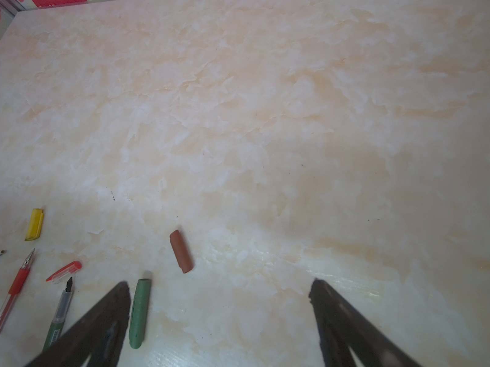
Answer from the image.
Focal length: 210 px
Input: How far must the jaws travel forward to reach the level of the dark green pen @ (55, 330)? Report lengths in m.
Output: Around 0.074 m forward.
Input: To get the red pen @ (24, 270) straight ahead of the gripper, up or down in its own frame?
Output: Move down.
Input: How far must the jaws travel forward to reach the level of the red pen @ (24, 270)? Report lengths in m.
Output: Around 0.128 m forward.
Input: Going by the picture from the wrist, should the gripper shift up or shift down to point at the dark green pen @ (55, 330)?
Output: Down, in the image.
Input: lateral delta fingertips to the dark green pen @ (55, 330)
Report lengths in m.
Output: Something like 0.191 m to the left.
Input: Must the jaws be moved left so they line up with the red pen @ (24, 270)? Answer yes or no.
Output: Yes
